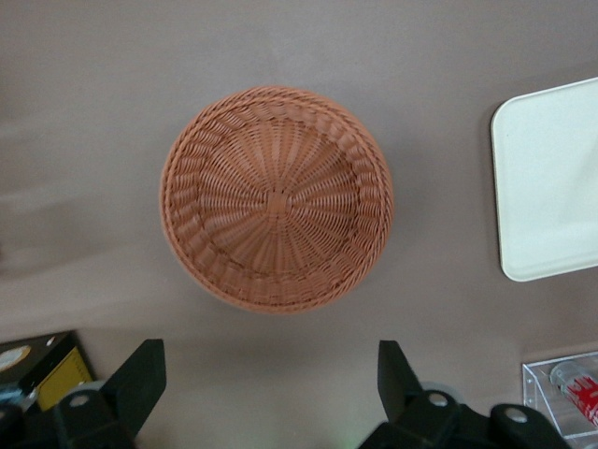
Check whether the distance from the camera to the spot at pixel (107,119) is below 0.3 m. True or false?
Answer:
False.
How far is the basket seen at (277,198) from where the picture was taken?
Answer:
0.494 m.
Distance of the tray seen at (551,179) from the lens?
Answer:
0.500 m.
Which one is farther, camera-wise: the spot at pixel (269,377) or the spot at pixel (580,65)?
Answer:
The spot at pixel (269,377).
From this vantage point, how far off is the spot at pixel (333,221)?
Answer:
0.503 m.
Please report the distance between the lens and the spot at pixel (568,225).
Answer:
0.521 m.
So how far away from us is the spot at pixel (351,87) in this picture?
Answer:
0.462 m.
